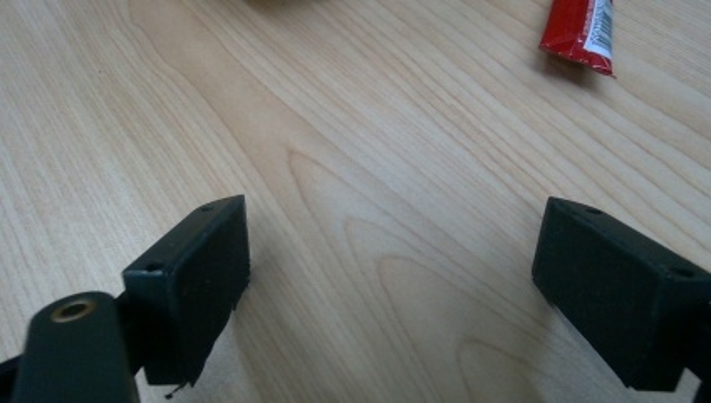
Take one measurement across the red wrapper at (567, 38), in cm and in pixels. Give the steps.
Real size ≈ 2.4 cm
Edges: (542, 38), (611, 38)
Size in pixels = 611 - 542 = 69 px
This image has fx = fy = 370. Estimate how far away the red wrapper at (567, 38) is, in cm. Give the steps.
Depth = focal length · real size / size in pixels = 370 · 2.4 / 69 = 12.9 cm
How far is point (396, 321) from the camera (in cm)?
9.5
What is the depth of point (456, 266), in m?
0.102
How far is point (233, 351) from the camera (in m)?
0.092
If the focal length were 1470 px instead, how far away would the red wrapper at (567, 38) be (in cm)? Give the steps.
Depth = focal length · real size / size in pixels = 1470 · 2.4 / 69 = 51.1 cm
